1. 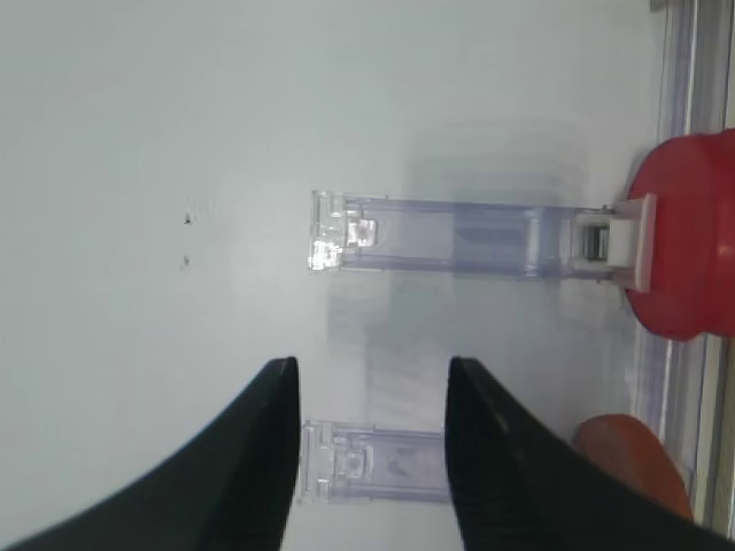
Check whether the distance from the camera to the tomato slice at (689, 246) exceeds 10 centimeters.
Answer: yes
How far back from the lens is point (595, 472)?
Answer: 7.6 centimeters from the camera.
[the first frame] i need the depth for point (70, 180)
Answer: About 28.0 centimeters.
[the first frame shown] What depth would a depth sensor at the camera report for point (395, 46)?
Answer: The camera is 27.4 centimeters from point (395, 46).
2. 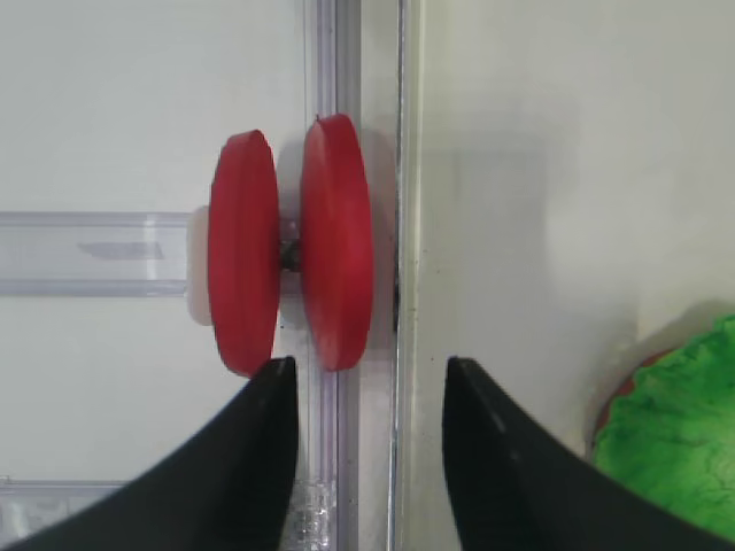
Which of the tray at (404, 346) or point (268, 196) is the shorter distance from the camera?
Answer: Closer: point (268, 196)
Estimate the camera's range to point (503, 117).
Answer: It's about 22.9 centimeters away.
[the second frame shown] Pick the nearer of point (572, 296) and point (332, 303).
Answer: Closer: point (332, 303)
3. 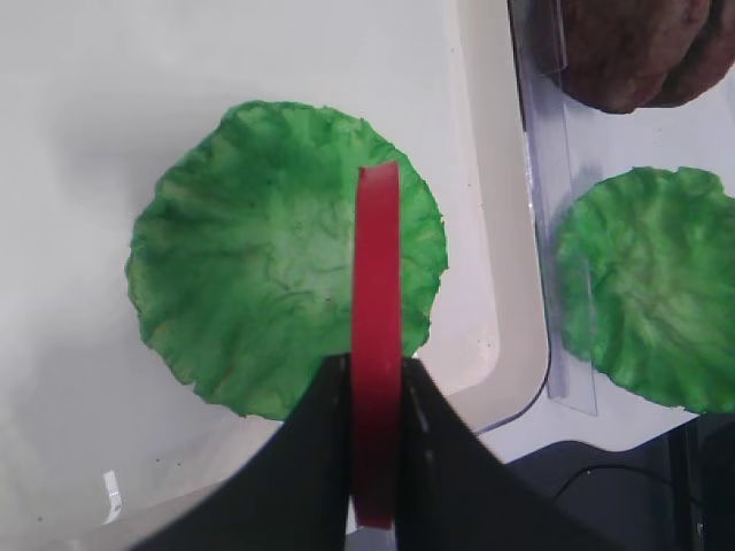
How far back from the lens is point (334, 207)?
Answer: That's 21.3 centimeters.
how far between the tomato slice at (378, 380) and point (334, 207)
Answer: 12.4 centimeters
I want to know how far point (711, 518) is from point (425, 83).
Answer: Somewhere around 34.3 centimeters.
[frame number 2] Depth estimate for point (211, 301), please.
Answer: About 15.0 centimeters from the camera.
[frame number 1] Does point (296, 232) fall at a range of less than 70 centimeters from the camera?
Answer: yes
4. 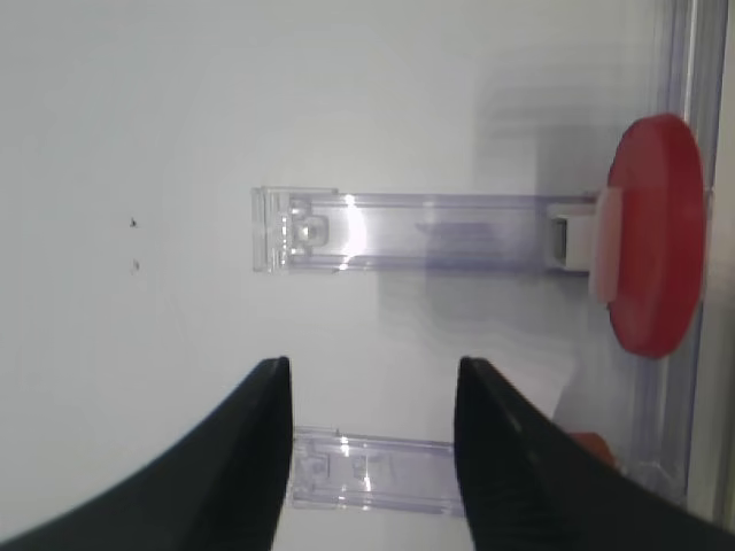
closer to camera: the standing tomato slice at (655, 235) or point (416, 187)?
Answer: The standing tomato slice at (655, 235) is closer.
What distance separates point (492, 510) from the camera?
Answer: Point (492, 510) sits about 9.2 centimeters away.
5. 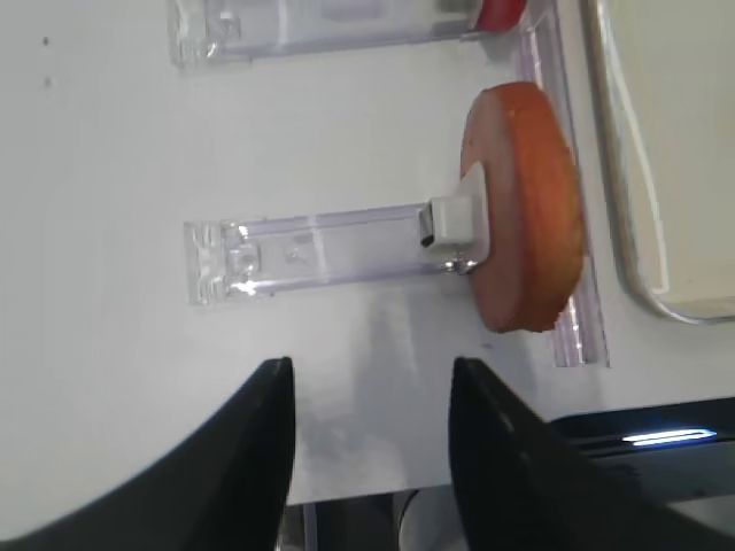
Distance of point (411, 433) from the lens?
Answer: I'd say 25.6 centimeters.
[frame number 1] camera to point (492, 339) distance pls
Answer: Depth: 27.8 centimeters.
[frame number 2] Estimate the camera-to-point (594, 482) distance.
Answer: Approximately 7.3 centimeters.
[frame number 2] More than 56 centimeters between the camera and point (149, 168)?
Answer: no
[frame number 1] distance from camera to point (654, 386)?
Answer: About 27.8 centimeters.
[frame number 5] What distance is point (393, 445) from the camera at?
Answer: Estimated at 25.5 centimeters.
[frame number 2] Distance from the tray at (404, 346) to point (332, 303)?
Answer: Around 7.9 centimeters.
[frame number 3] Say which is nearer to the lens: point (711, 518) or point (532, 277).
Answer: Point (532, 277), it seems.
